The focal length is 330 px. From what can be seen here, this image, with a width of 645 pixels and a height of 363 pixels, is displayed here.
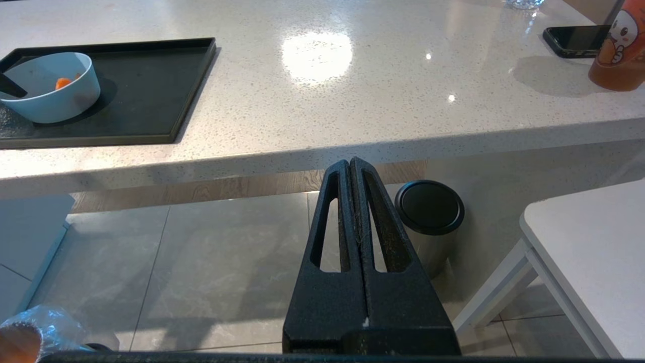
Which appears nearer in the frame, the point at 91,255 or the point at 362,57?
the point at 362,57

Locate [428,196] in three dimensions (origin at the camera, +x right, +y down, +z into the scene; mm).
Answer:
(307, 36, 970)

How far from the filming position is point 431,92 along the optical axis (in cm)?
44.5

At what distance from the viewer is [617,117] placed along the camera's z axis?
39.9 cm

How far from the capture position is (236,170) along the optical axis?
40.1 centimetres

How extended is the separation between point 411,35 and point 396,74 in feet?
0.403

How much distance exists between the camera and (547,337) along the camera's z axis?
0.976 metres

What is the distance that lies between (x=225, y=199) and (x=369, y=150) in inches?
42.40

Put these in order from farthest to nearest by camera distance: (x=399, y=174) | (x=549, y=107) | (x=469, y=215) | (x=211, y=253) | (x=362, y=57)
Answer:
(x=399, y=174), (x=211, y=253), (x=469, y=215), (x=362, y=57), (x=549, y=107)

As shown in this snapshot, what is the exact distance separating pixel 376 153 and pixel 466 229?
0.704 metres

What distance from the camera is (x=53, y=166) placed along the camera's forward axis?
387 mm

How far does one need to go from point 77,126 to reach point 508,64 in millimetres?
616

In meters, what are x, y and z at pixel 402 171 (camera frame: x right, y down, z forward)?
(0.337, -0.056, 1.414)

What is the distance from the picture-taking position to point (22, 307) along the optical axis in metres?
1.043

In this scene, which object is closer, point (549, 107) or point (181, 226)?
point (549, 107)

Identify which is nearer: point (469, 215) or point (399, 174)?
point (469, 215)

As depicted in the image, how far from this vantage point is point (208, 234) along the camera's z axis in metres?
1.251

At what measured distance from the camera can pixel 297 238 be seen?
4.023 feet

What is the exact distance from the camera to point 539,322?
3.285ft

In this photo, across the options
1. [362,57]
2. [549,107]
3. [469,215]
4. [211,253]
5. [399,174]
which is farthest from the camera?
[399,174]

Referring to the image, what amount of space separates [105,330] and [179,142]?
98.7cm

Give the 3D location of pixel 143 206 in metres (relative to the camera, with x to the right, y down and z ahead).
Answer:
(-0.762, 0.094, 1.348)

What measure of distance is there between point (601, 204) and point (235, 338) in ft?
3.234
